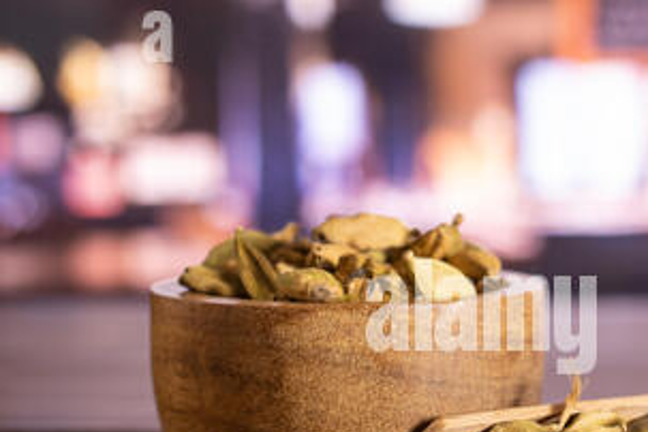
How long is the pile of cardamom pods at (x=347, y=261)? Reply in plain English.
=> Estimated 1.8 in.
